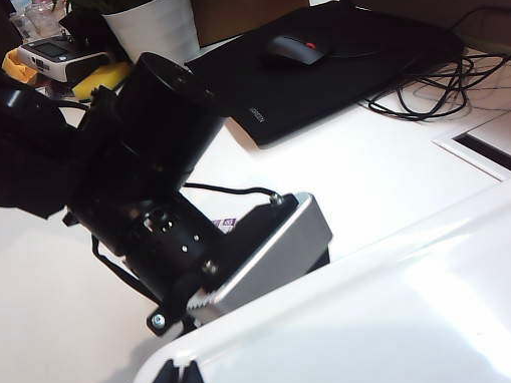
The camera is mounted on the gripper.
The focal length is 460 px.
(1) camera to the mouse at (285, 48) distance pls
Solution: ~65.0 centimeters
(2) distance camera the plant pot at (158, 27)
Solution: ~79.3 centimeters
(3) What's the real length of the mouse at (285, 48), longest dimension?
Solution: ~9.3 centimeters
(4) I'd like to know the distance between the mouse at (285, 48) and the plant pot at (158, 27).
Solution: ~26.1 centimeters
